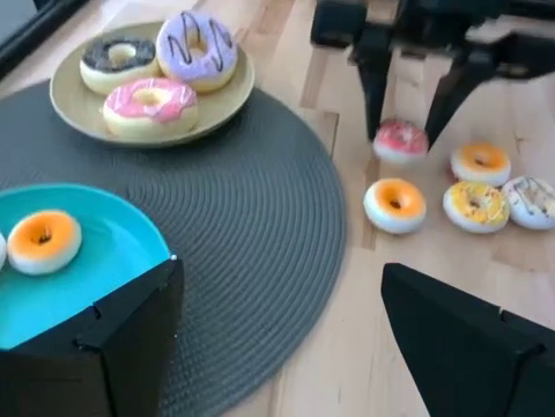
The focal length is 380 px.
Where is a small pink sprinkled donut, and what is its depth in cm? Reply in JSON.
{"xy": [149, 110], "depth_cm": 31.1}
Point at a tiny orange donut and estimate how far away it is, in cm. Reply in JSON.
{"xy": [393, 197], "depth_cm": 30.3}
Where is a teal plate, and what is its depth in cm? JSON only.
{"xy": [23, 305], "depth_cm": 24.9}
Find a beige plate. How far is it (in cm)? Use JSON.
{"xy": [78, 103], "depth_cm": 36.2}
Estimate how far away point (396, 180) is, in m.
0.306
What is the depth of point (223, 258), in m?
0.278
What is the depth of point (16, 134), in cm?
34.9
